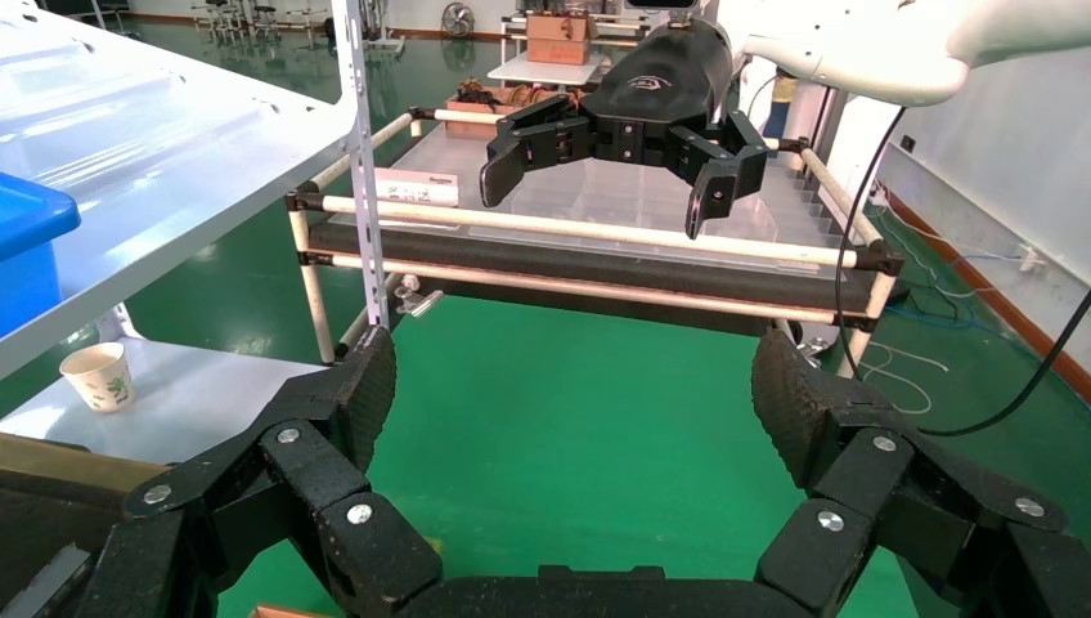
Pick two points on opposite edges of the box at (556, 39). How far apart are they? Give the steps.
True size ≈ 33.3 cm
Edge pixels: (527, 39), (589, 41)
Size in pixels = √((589 − 527)² + (41 − 39)²) = 62 px
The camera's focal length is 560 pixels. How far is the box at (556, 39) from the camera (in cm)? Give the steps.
Distance from the camera = focal length × true size / size in pixels = 560 × 33.3 / 62 = 300.8 cm
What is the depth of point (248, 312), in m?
2.302
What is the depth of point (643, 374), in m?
0.730
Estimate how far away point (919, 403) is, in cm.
198.2
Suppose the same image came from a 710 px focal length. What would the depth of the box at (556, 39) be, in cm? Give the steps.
Distance from the camera = focal length × true size / size in pixels = 710 × 33.3 / 62 = 381.3 cm
